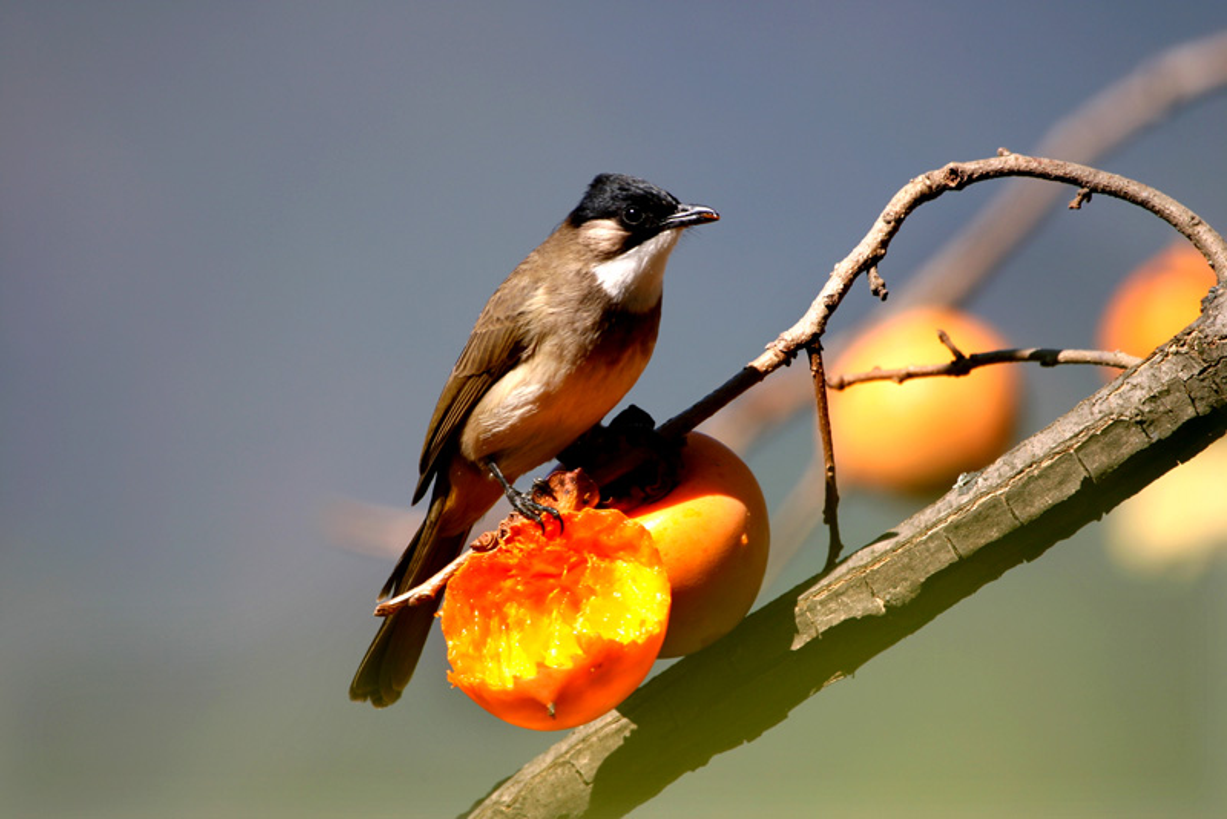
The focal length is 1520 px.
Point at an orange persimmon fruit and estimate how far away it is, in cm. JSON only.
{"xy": [557, 618], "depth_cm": 40.5}
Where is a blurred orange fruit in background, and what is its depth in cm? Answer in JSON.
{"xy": [921, 407], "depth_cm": 58.8}
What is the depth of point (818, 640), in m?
0.413
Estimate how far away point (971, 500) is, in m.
0.403
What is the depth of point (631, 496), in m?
0.441
